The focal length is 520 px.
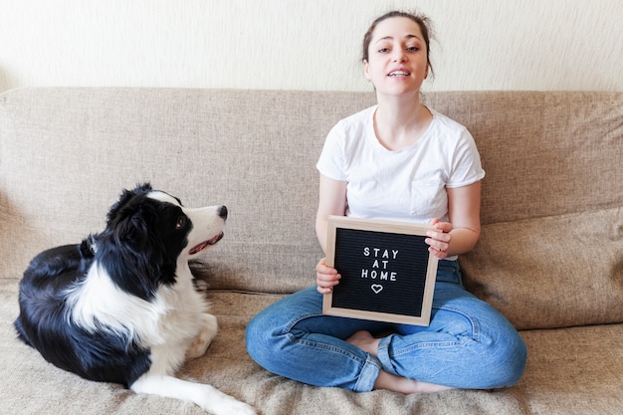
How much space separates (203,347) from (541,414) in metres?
0.96

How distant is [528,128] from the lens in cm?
179

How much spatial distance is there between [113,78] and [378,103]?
3.58 feet

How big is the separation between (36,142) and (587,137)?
1921 millimetres

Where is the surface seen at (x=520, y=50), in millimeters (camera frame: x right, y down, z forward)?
(789, -592, 1963)

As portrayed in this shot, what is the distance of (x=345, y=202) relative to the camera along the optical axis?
1.70 meters

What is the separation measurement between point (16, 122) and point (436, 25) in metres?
1.56

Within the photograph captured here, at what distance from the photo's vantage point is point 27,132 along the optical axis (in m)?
1.84

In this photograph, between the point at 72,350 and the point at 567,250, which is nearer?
the point at 72,350

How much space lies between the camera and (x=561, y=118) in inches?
70.7

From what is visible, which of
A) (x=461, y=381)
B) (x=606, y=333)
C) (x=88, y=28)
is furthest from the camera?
(x=88, y=28)

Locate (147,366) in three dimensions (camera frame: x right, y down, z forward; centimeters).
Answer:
(-45, 44, 145)

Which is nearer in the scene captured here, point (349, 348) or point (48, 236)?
point (349, 348)

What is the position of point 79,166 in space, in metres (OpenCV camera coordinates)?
(-0.82, -0.14, 1.83)

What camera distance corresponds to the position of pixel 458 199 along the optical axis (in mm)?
1592

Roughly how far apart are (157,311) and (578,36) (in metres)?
1.77

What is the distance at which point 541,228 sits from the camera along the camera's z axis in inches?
69.6

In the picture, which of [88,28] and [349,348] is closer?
[349,348]

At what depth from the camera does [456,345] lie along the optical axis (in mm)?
1394

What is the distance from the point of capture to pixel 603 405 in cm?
136

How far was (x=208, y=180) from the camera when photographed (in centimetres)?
182

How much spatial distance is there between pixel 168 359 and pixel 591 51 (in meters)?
1.85

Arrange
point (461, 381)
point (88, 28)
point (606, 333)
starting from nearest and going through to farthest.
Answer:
point (461, 381)
point (606, 333)
point (88, 28)
